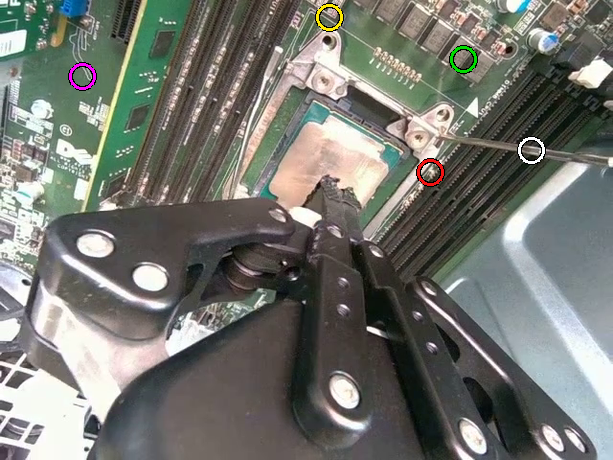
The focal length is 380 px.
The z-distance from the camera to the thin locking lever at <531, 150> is 11.7 centimetres.
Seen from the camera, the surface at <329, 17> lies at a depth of 13.9 centimetres.
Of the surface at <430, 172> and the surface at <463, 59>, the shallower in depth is the surface at <463, 59>.
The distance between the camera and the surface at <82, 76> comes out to 15.3 centimetres.
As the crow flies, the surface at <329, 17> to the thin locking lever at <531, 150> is 8.4 centimetres.
